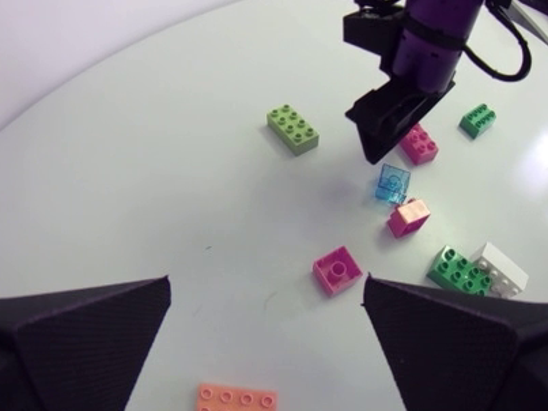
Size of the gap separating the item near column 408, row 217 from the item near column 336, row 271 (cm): 5.5
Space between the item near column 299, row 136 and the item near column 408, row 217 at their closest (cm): 11.6
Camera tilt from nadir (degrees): 30
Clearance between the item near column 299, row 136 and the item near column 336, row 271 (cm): 12.2
